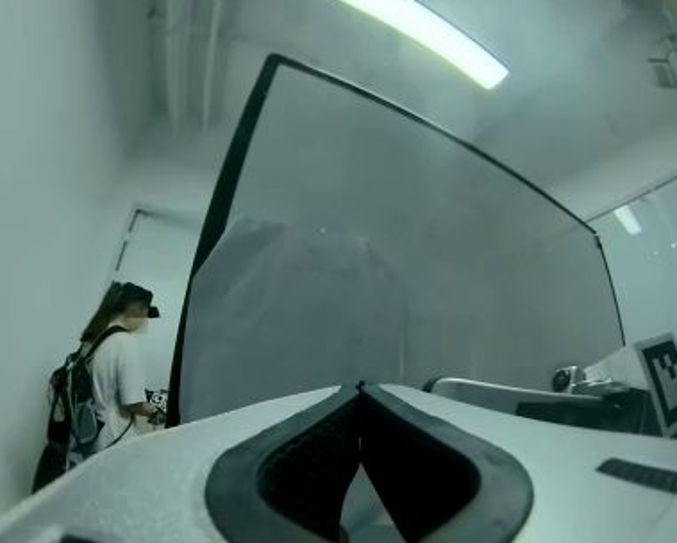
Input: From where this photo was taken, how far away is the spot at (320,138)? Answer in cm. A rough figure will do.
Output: 33 centimetres
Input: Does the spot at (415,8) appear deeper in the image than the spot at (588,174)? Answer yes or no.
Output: No
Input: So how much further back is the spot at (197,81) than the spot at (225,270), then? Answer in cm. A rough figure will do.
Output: 172 centimetres
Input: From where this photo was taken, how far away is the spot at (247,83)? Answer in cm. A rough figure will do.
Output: 211 centimetres
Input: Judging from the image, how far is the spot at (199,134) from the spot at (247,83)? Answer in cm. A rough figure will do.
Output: 71 centimetres
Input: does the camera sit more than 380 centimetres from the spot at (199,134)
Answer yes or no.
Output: No
